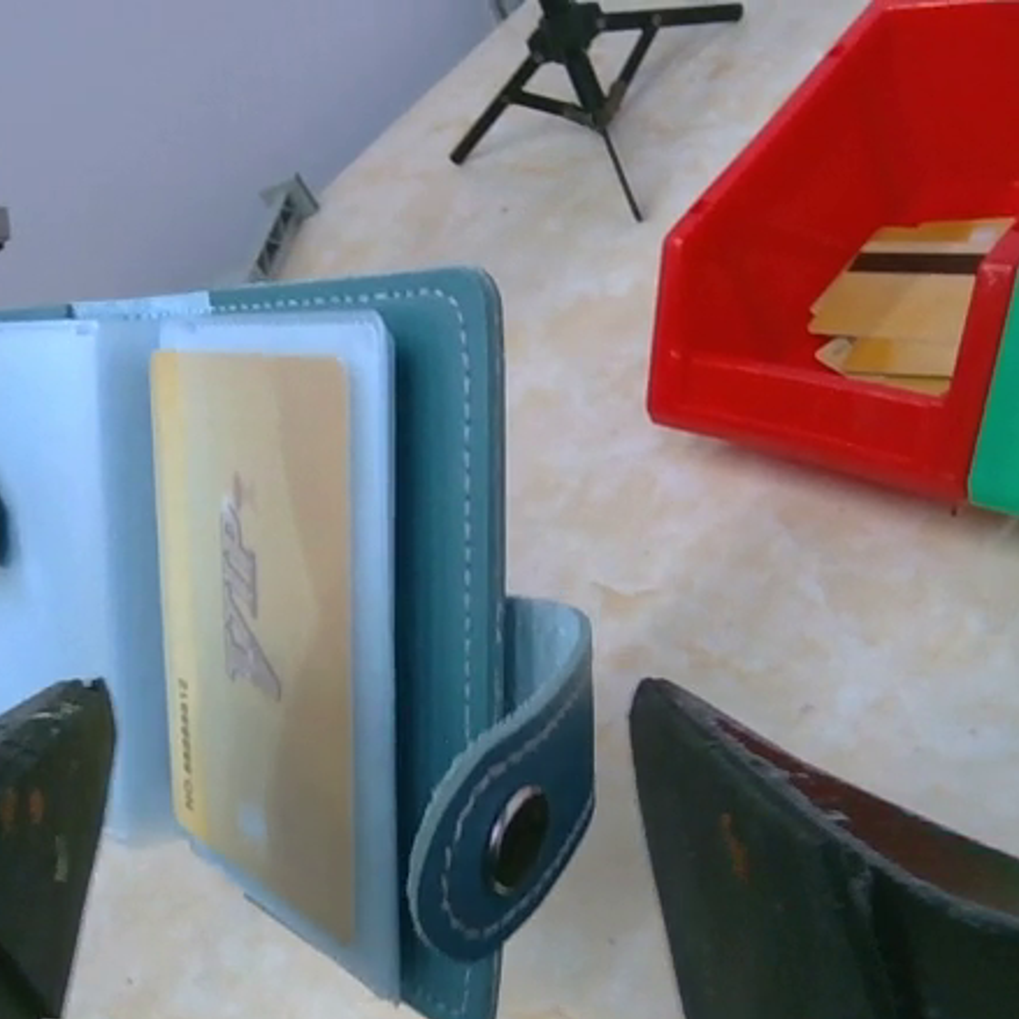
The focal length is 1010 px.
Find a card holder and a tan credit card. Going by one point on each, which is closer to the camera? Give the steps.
Card holder: pixel (497, 776), depth ≈ 12.1 cm
Tan credit card: pixel (251, 412), depth ≈ 14.6 cm
Compare the depths: 12.1 < 14.6
Closer: card holder
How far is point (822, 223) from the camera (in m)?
0.392
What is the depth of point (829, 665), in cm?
31.2
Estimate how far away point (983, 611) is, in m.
0.297
